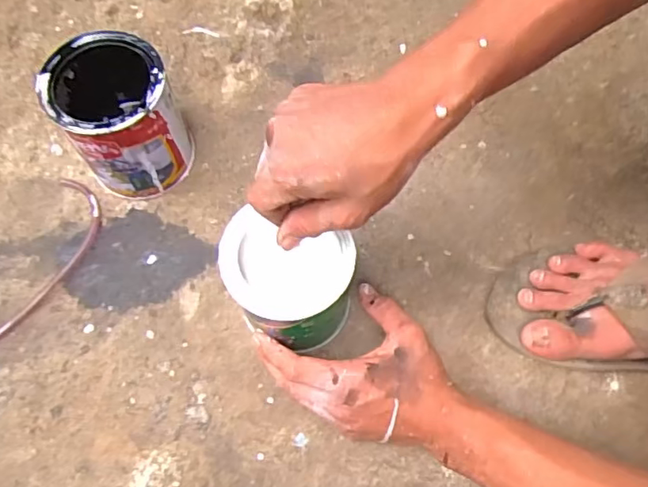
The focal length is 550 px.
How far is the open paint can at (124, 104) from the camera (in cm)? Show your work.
Opposite edges: (69, 39), (180, 181)
Physical size ≈ 17.0 cm
Size in pixels = √((180 - 69)² + (181 - 39)²) = 180 px
Depth = focal length × physical size / size in pixels = 550 × 17.0 / 180 = 51.9 cm
